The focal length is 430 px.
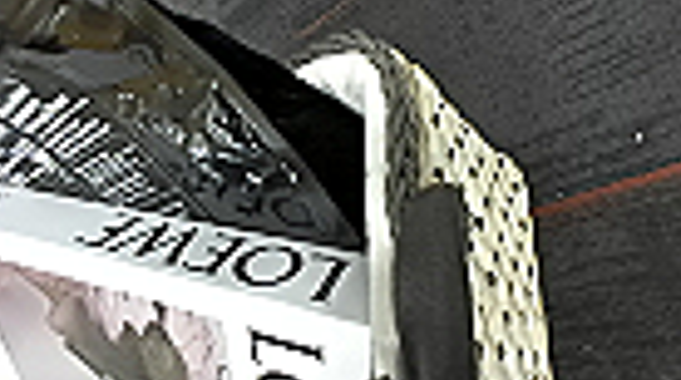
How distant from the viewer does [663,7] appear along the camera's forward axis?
36.1cm

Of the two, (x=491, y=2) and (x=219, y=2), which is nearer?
(x=491, y=2)

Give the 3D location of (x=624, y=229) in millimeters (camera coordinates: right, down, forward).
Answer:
(245, 34, 371)

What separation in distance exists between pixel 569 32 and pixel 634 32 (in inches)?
2.00

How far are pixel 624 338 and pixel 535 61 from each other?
0.860ft

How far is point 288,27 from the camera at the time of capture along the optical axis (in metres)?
0.607

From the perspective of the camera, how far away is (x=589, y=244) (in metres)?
0.385

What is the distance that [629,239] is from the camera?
1.209 ft

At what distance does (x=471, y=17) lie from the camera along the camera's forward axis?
1.497ft

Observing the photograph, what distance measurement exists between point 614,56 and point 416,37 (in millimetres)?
200

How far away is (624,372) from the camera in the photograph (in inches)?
14.42

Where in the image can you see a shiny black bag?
[160, 115]

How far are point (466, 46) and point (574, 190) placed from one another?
7.24 inches

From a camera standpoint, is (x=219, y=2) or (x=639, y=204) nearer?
(x=639, y=204)

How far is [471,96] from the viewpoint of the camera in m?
0.453

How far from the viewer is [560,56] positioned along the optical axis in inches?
15.98

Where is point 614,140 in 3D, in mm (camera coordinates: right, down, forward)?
(241, -43, 378)

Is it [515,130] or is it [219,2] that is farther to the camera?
[219,2]
